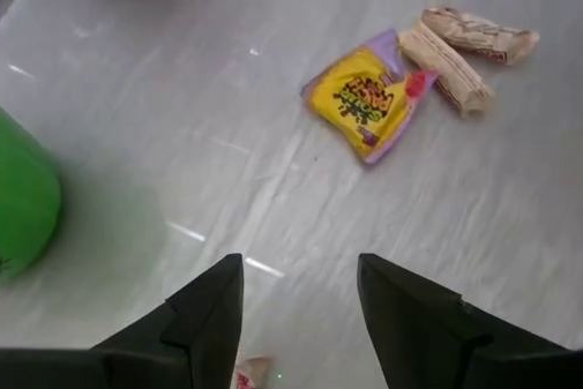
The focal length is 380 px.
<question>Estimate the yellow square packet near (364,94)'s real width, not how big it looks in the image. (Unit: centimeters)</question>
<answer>6.3 centimeters</answer>
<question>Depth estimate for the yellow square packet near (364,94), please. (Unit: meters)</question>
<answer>0.267 meters</answer>
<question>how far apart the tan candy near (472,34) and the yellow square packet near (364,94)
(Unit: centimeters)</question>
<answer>9.0 centimeters</answer>
